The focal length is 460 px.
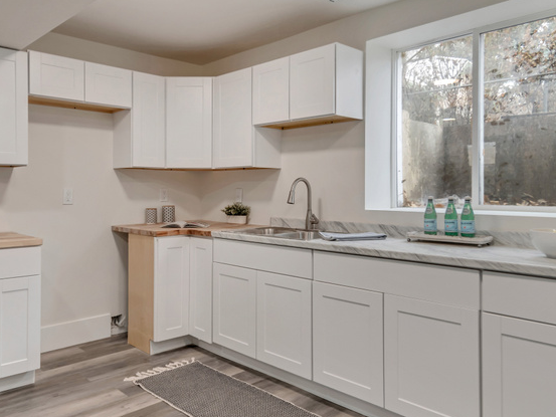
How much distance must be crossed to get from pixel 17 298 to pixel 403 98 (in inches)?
113

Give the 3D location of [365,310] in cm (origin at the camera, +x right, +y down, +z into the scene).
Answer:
(44, 53, 248)

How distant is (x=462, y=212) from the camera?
270 cm

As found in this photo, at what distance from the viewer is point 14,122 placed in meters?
2.91

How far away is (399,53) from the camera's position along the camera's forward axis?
3386mm

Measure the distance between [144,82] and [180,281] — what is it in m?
1.62

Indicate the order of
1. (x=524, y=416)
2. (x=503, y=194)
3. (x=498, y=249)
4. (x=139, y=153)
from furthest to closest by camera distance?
(x=139, y=153), (x=503, y=194), (x=498, y=249), (x=524, y=416)

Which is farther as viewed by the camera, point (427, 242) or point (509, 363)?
point (427, 242)

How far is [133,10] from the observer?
9.98 ft

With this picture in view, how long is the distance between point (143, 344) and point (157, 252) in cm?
72

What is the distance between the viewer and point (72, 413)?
97.1 inches

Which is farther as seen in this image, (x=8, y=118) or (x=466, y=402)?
(x=8, y=118)

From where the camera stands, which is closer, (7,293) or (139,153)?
(7,293)

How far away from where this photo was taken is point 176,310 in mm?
3442

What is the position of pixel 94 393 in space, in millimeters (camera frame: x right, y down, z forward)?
(-1104, 1100, 2712)

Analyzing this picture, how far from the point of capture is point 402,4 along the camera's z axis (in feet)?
10.0

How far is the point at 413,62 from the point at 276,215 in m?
1.52

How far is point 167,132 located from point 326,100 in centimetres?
141

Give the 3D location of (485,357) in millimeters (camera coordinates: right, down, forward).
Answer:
(861, 624, 2072)

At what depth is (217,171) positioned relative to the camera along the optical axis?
4.32 meters

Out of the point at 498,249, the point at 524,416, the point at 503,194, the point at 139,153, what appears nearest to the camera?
the point at 524,416

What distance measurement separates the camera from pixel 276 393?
2.84m

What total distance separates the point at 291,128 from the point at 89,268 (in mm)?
1996
